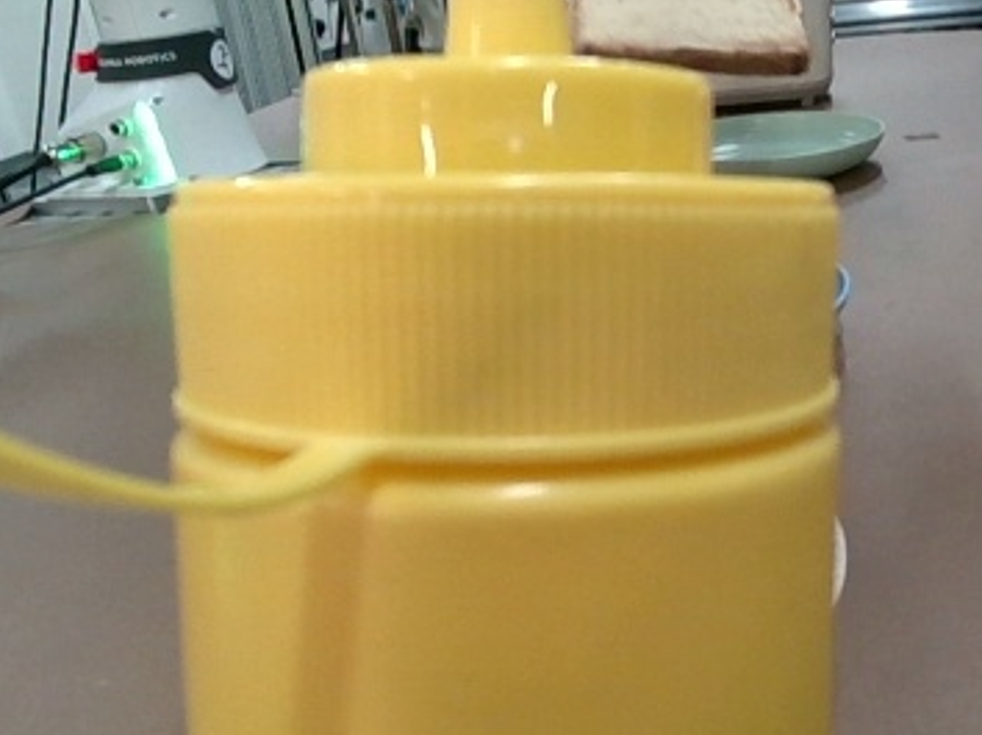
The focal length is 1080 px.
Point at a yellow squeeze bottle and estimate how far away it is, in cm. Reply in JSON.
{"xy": [511, 675], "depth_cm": 7.2}
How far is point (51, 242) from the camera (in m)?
0.93
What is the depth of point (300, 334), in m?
0.07
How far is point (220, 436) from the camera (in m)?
0.07
